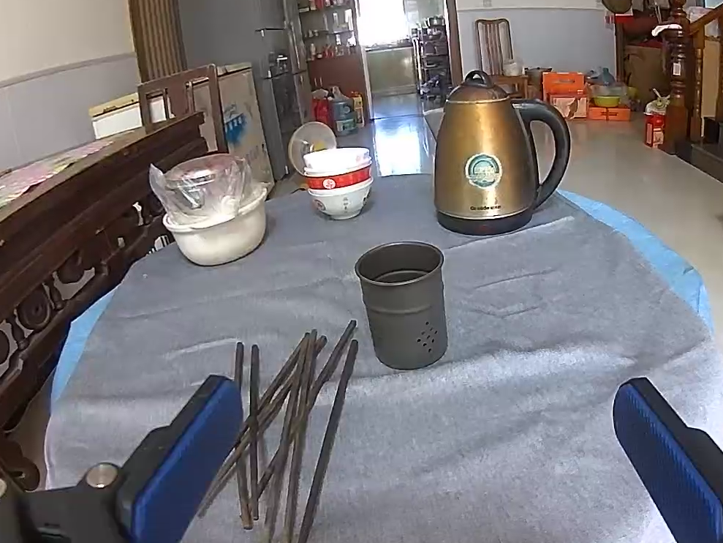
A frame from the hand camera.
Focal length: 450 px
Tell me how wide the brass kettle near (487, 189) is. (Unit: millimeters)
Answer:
My estimate is 204 millimeters.
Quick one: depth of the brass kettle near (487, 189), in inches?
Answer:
Around 25.0 inches.
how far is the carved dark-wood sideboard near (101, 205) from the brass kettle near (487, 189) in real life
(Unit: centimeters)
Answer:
Estimated: 65.6 centimeters.
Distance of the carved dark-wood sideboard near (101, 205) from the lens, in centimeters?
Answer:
Around 63.9 centimeters.
